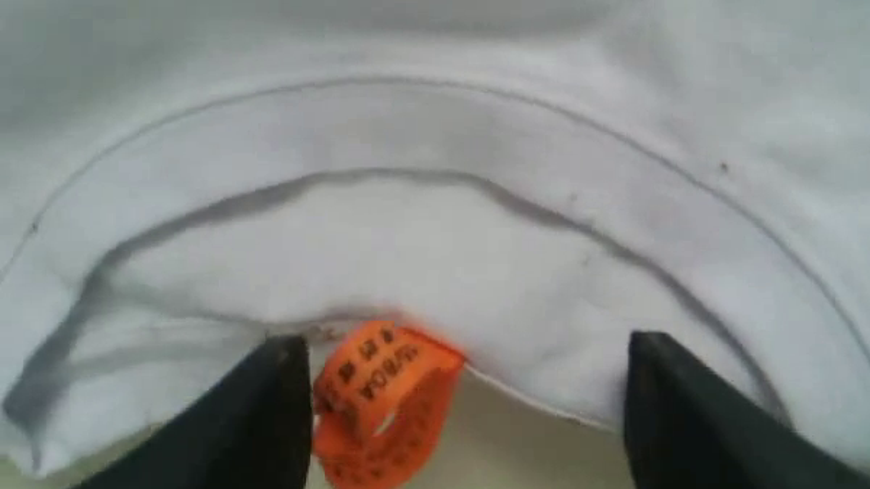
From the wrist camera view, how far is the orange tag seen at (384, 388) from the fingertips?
I estimate 2.3 centimeters.
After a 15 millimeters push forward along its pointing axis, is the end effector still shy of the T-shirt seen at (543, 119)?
Yep.
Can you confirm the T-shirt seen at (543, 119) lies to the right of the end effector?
Yep.
